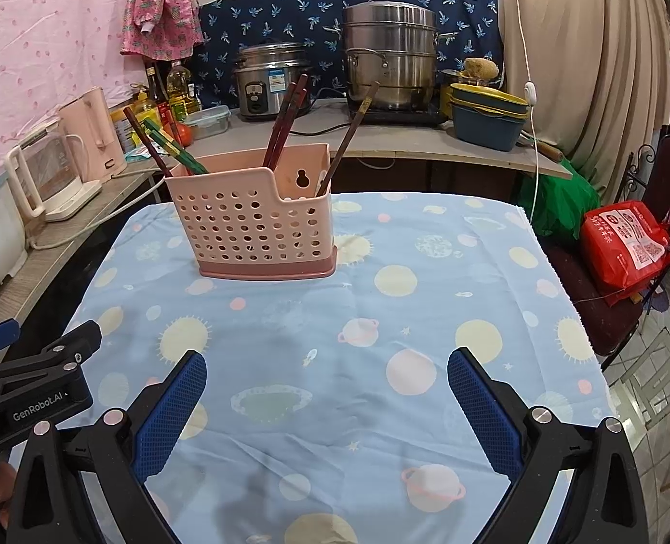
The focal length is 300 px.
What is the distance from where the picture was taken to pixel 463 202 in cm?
48.1

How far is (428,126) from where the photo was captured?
0.764 metres

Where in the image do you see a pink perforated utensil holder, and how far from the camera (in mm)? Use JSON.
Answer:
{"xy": [253, 231], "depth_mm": 320}

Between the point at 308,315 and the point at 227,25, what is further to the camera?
the point at 227,25

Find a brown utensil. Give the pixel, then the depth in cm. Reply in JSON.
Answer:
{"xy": [348, 138], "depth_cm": 29.4}

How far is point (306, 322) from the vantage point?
31.0 centimetres

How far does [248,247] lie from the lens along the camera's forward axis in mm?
339

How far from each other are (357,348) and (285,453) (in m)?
0.121

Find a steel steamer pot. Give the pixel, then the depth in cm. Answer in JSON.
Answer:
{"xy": [387, 58], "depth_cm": 61.7}

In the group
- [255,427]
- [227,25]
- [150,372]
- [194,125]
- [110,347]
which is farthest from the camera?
[227,25]

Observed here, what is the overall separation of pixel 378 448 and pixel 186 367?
18.3 centimetres

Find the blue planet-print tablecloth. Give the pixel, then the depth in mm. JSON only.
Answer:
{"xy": [350, 332], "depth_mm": 297}

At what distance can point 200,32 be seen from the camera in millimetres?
800

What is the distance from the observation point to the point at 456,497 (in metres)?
0.168

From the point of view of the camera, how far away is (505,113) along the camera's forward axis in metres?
0.552

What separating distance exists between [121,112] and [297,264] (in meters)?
0.876

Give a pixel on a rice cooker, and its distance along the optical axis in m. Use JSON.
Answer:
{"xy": [273, 81], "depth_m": 0.754}

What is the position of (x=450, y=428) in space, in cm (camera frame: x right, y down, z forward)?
(9.8, 13.1, 21.3)

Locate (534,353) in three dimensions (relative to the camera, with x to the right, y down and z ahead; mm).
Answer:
(209, 85, 253)

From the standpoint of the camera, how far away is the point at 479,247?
38.5cm

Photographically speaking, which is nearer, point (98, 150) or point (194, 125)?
point (98, 150)

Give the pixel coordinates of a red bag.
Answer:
[629, 240]

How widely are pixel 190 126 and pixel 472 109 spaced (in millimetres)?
772
